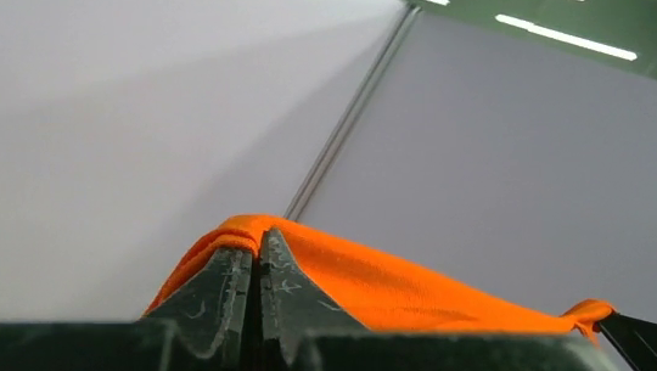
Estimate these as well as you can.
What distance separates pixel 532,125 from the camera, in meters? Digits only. 1.074
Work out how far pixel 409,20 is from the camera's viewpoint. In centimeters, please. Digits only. 124.2
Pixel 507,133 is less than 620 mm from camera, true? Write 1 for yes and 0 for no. 0
